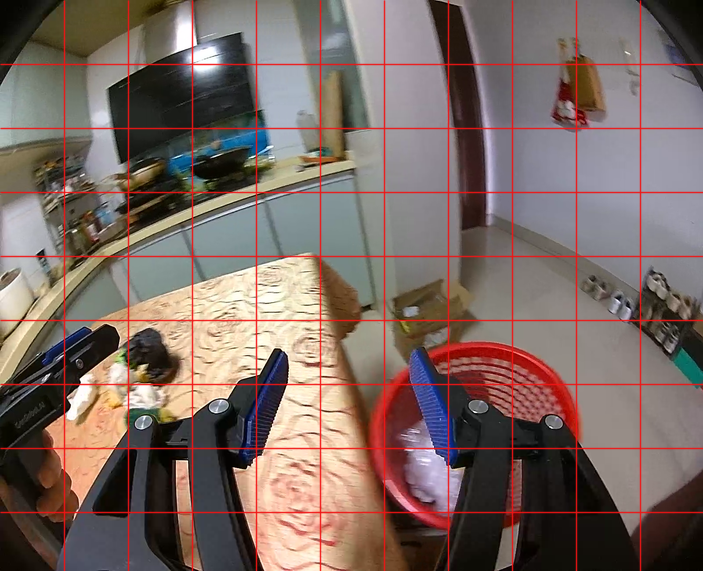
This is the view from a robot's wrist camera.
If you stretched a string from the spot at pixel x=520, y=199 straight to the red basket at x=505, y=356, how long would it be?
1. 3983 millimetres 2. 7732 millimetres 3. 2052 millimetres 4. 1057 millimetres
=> 3
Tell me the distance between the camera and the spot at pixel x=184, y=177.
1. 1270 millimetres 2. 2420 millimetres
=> 1
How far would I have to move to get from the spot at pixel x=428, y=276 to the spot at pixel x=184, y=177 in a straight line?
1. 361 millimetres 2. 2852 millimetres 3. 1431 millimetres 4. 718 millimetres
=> 3
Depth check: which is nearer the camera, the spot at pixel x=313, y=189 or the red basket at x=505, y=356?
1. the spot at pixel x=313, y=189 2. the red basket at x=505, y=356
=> 2
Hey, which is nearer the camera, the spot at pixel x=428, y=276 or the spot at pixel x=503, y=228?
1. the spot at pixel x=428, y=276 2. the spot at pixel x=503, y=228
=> 1
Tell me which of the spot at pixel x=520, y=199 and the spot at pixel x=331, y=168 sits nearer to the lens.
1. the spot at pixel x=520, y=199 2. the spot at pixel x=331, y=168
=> 2
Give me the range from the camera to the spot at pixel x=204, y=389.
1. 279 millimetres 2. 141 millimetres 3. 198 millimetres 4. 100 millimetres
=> 1
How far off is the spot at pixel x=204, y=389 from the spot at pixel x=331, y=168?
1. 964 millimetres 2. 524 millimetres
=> 1
